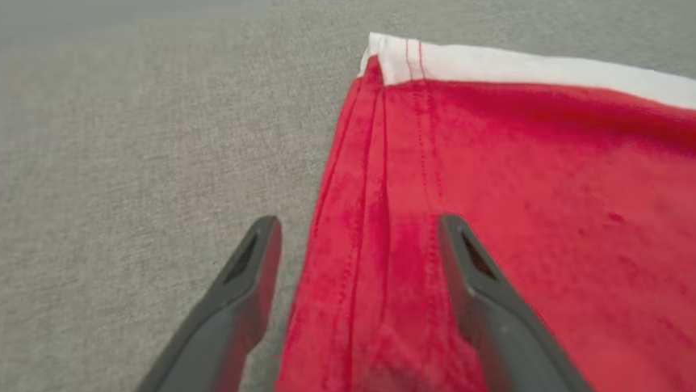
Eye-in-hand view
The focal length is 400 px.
Find the depth of the point at (408,160). I need it in inches.
Estimated at 5.5 inches.
Depth of the point at (461,35) from the viewer in inches?
Roughly 7.8 inches from the viewpoint.
How much distance separates the camera from the point at (568,196) in inches?
Close to 5.2 inches.
The point at (318,15) — depth in inches?
It's about 8.2 inches away.
Between the point at (218,118) and the point at (568,196), what's the distance in inches?
My estimate is 5.4 inches.
Is it more than 20 inches from the camera to the point at (218,118)?
nope
How do the point at (508,103) and the point at (303,68) compare, which is closer to the camera?
The point at (508,103), it seems.
